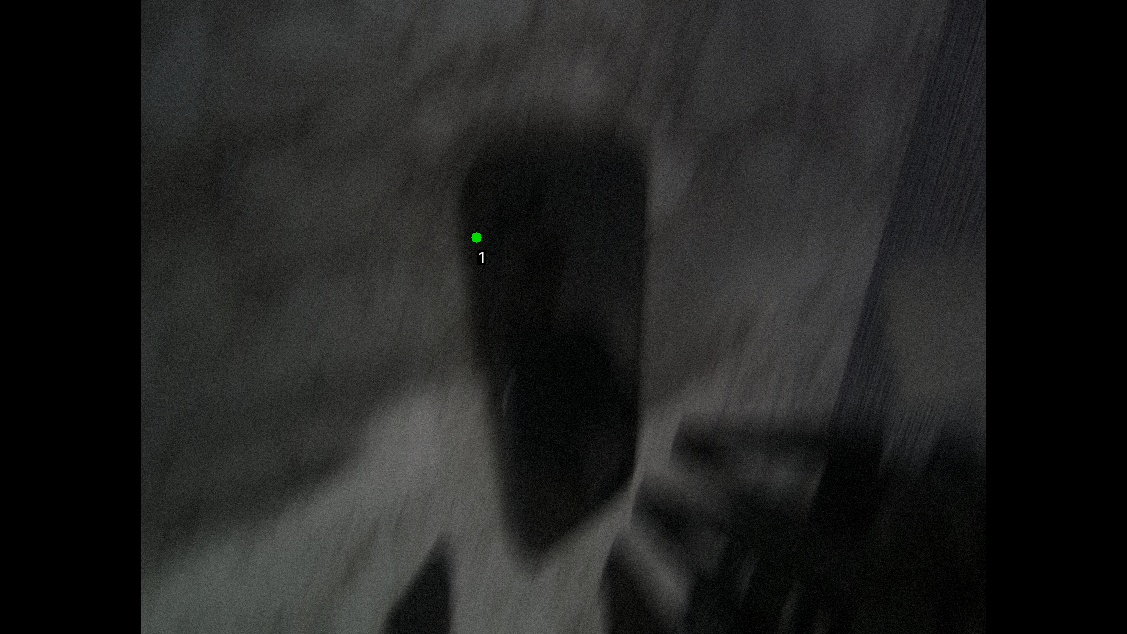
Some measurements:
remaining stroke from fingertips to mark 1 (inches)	2.0
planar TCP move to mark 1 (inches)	left 0.5; up 2.6
